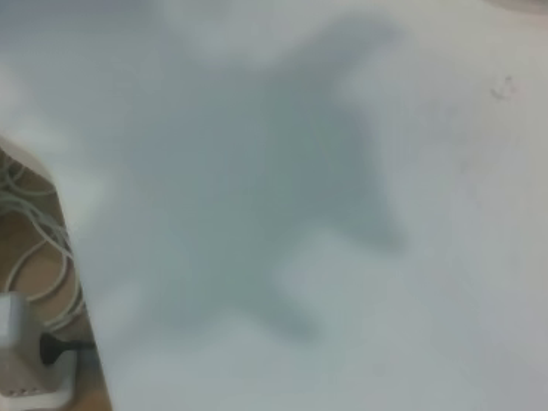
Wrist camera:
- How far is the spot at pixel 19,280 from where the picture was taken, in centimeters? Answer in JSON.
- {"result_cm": 126.6}
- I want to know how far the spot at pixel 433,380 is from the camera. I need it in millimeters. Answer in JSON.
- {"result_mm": 281}
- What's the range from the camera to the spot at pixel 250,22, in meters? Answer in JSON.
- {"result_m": 0.380}
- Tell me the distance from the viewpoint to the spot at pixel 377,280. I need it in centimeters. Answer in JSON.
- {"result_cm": 30.4}
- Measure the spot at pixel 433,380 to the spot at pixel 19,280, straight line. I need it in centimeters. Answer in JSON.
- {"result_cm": 106.9}
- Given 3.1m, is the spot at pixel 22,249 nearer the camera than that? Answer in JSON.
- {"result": true}
